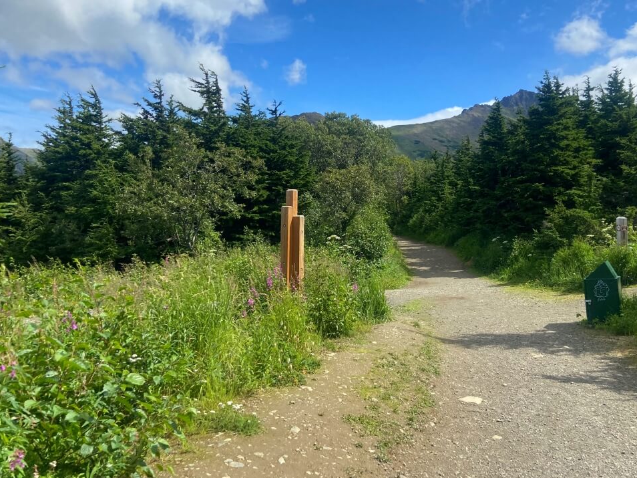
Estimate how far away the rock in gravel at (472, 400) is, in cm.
519.9
